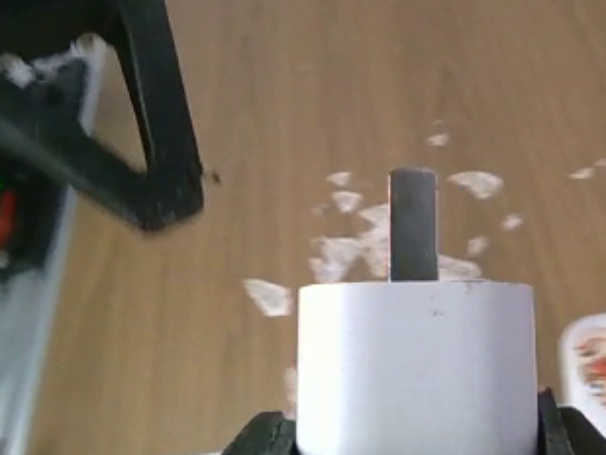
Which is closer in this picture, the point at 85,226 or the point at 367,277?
the point at 367,277

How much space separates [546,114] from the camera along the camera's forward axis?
36.2 cm

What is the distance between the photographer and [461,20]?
43.1 centimetres

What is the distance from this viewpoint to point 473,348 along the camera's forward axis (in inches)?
3.05

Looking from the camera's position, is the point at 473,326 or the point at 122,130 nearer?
the point at 473,326

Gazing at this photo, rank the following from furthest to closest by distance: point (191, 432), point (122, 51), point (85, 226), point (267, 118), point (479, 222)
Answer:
point (85, 226)
point (267, 118)
point (191, 432)
point (479, 222)
point (122, 51)

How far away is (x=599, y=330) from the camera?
0.20 metres

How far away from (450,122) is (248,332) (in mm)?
148

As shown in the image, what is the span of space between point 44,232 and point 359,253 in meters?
0.25

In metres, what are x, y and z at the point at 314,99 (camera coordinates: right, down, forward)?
(0.008, -0.077, 0.463)

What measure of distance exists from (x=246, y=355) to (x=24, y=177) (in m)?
0.26

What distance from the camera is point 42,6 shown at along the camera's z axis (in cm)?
18.6

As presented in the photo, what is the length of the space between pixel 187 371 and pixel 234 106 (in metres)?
0.18

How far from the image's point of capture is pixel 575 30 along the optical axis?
14.99 inches

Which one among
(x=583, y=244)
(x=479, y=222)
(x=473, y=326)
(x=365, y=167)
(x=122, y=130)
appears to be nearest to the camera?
(x=473, y=326)

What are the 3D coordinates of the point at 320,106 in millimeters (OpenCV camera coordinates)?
(11, -72, 456)

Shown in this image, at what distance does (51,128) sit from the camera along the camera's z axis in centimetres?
16.5

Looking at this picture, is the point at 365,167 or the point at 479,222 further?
the point at 365,167

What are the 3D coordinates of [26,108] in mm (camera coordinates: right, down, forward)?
(-56, -25, 167)

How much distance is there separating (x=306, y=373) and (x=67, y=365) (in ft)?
1.29

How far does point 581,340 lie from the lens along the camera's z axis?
0.658 ft

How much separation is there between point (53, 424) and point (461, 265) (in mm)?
236

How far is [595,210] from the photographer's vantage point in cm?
32.0
